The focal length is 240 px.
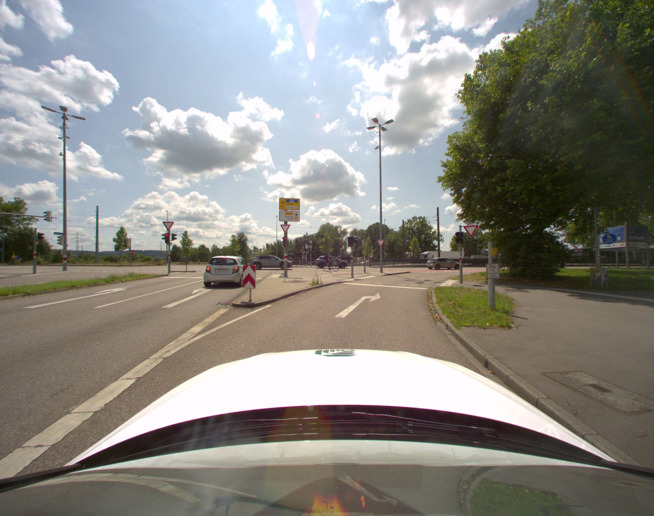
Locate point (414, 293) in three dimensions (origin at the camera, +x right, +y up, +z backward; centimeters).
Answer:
(368, -162, -1086)

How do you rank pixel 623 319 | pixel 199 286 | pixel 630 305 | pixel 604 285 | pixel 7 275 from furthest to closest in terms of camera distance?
pixel 7 275
pixel 604 285
pixel 199 286
pixel 630 305
pixel 623 319

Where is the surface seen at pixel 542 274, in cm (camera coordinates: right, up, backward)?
(1303, -112, -1514)

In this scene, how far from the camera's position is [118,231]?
2116 inches

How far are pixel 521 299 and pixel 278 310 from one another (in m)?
8.83

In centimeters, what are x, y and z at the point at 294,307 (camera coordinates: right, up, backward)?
(-115, -155, -764)

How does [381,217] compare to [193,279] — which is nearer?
[193,279]

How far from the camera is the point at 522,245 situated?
16135mm

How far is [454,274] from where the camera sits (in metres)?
22.1

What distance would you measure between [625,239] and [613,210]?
10.3 meters

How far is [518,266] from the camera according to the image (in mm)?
15984

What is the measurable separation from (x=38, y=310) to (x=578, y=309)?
1515 cm

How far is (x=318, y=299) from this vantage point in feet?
29.6

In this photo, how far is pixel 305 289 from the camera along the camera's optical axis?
36.4 feet

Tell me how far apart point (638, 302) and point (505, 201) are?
871 cm

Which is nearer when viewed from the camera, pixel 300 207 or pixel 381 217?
pixel 300 207

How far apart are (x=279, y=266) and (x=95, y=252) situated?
5099 cm

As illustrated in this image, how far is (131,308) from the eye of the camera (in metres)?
6.92

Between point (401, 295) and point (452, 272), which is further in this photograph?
point (452, 272)

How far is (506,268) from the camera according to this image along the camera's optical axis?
60.1ft

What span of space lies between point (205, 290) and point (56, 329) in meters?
5.82

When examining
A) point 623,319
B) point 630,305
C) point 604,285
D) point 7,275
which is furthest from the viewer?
point 7,275

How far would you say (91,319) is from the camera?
5.76 meters
